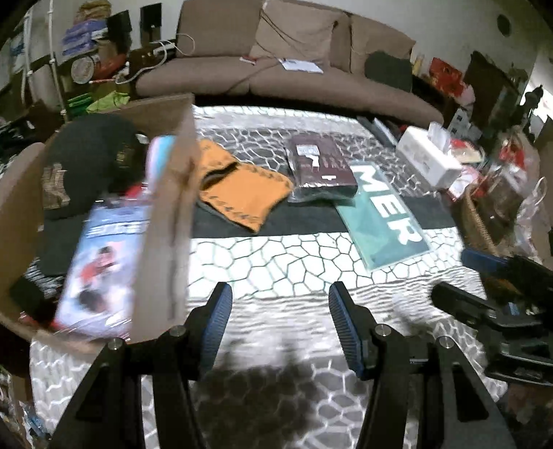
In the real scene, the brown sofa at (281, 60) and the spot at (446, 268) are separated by 129.1 cm, point to point.
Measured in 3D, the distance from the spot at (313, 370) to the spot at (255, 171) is 32.5 cm.
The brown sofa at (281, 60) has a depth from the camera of 104.5 cm.
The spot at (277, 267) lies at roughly 29.5 cm from the camera.
